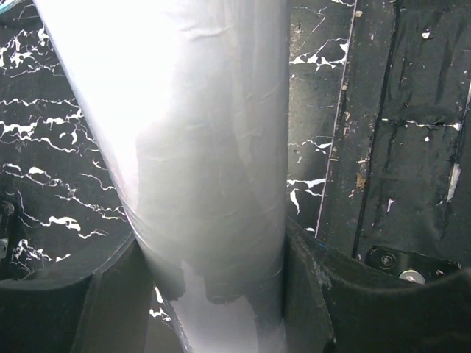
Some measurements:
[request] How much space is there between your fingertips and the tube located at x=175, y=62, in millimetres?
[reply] About 94 mm
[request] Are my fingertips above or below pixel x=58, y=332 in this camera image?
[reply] Above
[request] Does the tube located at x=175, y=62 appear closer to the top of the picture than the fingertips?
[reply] Yes
